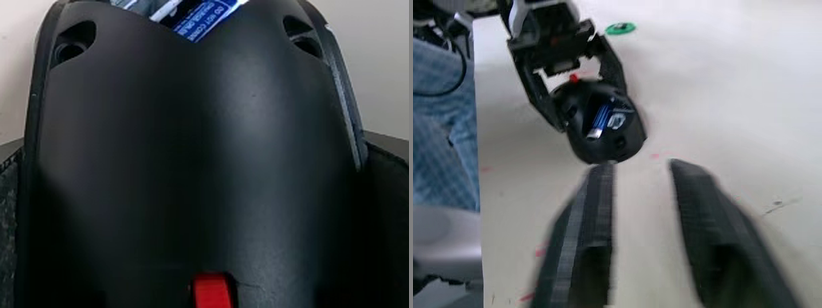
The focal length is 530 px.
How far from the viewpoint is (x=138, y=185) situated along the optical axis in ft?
0.258

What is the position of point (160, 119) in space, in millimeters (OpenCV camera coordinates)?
(-7, -6, 83)

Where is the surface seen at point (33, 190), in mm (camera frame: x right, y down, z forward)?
(-27, 6, 81)

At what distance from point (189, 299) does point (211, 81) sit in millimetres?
34

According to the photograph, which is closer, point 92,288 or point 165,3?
point 92,288

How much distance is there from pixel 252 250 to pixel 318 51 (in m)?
0.044

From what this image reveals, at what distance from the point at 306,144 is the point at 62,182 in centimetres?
3.9

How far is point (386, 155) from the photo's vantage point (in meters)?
0.087

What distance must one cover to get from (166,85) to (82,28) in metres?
0.024

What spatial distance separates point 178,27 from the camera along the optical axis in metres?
0.094

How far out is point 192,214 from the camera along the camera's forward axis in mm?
78

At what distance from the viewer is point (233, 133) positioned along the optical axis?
0.084 m

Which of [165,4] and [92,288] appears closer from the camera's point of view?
[92,288]

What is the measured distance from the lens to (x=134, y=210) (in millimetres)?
77

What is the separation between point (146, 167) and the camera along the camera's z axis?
0.080 m

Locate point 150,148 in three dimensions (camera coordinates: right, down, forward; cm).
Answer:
(-0.8, -0.1, 8.1)

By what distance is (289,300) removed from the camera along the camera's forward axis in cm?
7.6

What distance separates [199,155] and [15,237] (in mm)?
30

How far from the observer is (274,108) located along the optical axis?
8.7cm
